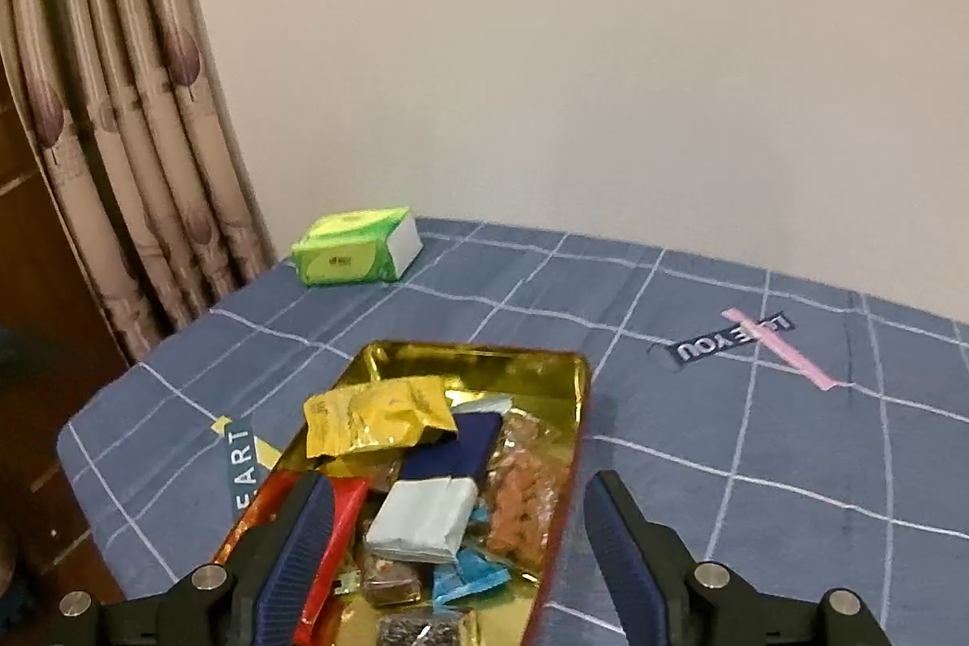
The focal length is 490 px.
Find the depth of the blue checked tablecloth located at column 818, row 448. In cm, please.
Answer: 27 cm
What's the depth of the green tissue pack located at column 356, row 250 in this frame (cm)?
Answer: 55 cm
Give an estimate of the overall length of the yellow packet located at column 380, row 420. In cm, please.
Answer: 9 cm
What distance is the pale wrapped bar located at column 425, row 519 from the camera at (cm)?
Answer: 25 cm
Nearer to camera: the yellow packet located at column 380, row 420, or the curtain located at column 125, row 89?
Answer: The yellow packet
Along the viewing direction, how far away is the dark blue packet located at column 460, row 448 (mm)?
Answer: 286 mm
